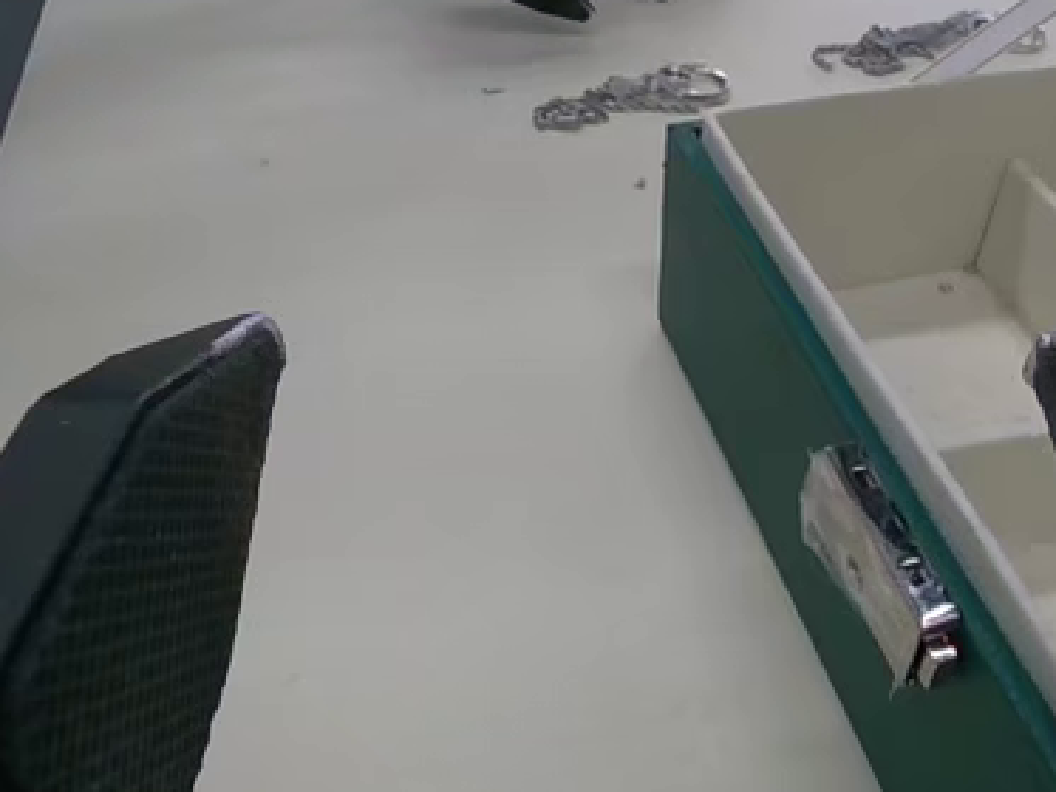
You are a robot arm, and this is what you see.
[request] What would a ruler say the metal clasp is, lengthwise? Tell me briefly.
[reply] around 3.7cm
[request] Please tell me the depth of the metal clasp as seen from the camera. Answer in a sentence.
[reply] It's 16.2cm away.
